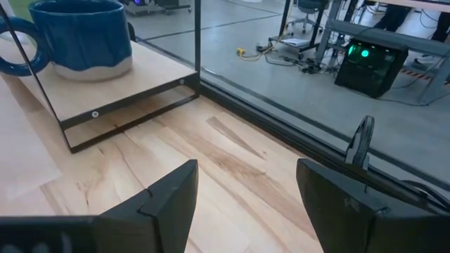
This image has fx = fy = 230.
How far do you have to raise or lower the gripper, in its own frame, to point straight at the blue mug? Measure in mm. Reply in plain English.
71 mm up in the tool frame.
How far away does the blue mug sit from the point where this was shot? Measure in mm. Reply in plain English.
It's 269 mm away.
